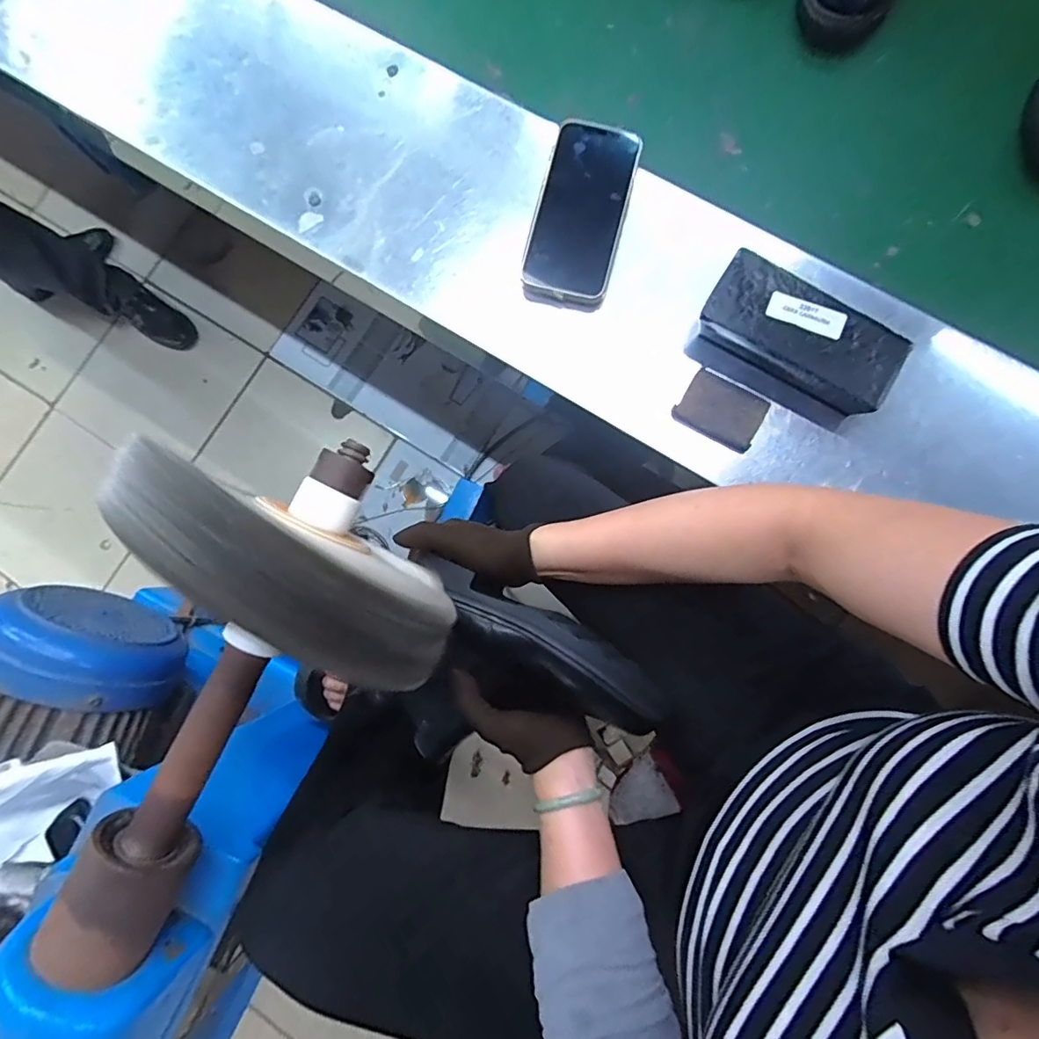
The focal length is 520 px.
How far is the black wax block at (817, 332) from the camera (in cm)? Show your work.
Edge pixels: (714, 289), (891, 386)
Actual span parallel to the image plane ~ 17.1 cm
Span in the image = sqrt((891 - 714)**2 + (386 - 289)**2) = 202 px
Distance from the camera = focal length * actual span / span in the image = 520 * 17.1 / 202 = 44.0 cm
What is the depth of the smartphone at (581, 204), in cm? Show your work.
Edge pixels: (603, 125), (557, 303)
Actual span parallel to the image plane ~ 16.7 cm
Span in the image = sqrt((603 - 557)**2 + (303 - 125)**2) = 184 px
Distance from the camera = focal length * actual span / span in the image = 520 * 16.7 / 184 = 47.2 cm
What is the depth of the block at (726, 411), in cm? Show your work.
Edge pixels: (685, 391), (758, 430)
Actual span parallel to the image plane ~ 7.2 cm
Span in the image = sqrt((758 - 685)**2 + (430 - 391)**2) = 83 px
Distance from the camera = focal length * actual span / span in the image = 520 * 7.2 / 83 = 45.1 cm
